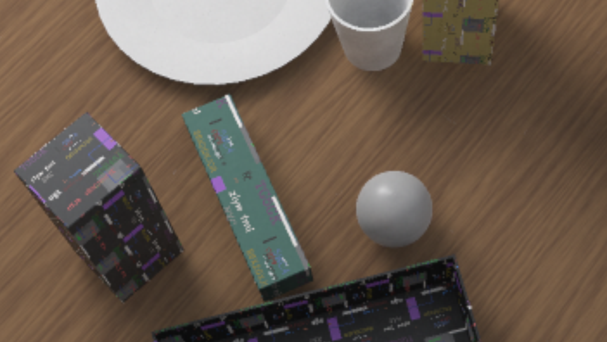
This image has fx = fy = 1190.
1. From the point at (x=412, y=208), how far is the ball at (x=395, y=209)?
1.6 cm
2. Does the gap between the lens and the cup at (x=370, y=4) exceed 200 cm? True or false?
False
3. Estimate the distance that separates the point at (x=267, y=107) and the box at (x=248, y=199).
11.7 cm
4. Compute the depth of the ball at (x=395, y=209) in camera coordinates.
102.8 cm
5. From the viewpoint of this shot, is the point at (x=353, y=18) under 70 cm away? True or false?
False
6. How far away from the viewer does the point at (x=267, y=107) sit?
115.4 cm
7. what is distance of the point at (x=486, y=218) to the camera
108.8 cm
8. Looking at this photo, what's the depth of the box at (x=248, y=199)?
107.7 cm
